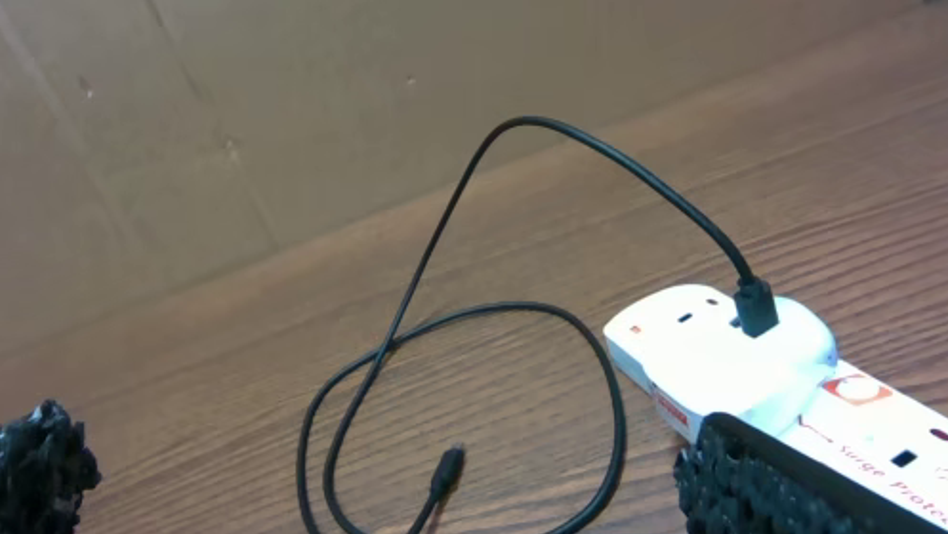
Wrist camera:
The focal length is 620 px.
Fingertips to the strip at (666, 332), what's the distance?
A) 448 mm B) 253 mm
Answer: B
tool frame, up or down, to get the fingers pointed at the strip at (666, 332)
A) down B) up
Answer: A
